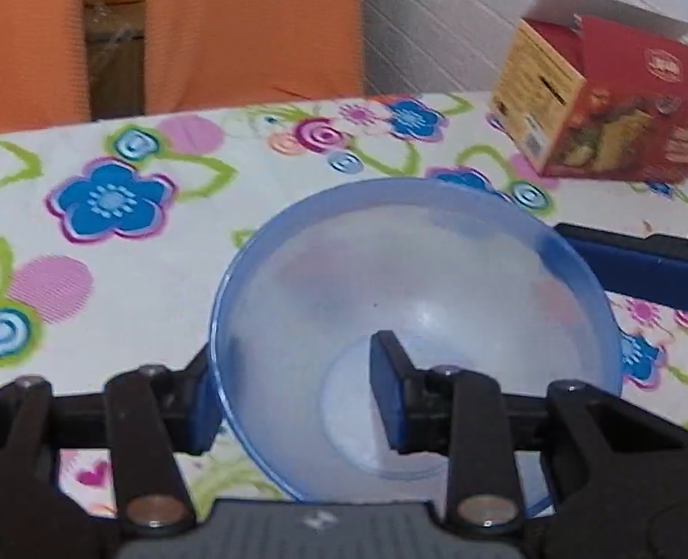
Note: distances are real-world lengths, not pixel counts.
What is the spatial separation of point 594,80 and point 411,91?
2.136 ft

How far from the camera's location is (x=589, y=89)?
1.425 ft

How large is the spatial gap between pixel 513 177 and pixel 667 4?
1.096ft

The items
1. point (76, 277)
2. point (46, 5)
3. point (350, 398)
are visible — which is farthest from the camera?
point (46, 5)

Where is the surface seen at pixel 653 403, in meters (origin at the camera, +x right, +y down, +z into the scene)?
(0.217, 0.093, 0.351)

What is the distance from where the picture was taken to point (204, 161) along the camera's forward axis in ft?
1.372

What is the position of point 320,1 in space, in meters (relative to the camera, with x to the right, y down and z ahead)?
(-0.037, -0.461, 0.858)

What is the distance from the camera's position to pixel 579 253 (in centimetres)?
14.3

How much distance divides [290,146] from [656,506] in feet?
1.401

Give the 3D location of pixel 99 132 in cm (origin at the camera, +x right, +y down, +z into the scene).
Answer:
(-19.6, -11.4, 41.1)

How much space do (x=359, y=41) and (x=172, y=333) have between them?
0.767 m

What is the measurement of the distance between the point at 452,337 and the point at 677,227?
0.476 meters

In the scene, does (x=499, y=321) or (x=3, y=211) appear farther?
(x=3, y=211)

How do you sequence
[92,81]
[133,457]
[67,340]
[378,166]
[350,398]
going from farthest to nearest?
[92,81] > [378,166] > [67,340] > [350,398] > [133,457]

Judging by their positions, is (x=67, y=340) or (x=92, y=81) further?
(x=92, y=81)

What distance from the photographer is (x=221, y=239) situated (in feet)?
1.211

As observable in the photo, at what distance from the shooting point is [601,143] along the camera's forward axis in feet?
1.600

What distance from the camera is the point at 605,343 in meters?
0.133

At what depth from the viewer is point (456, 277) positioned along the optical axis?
155 millimetres

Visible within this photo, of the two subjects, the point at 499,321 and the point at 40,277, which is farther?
the point at 40,277

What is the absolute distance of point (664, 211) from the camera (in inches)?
20.49

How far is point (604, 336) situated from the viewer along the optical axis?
0.440 ft
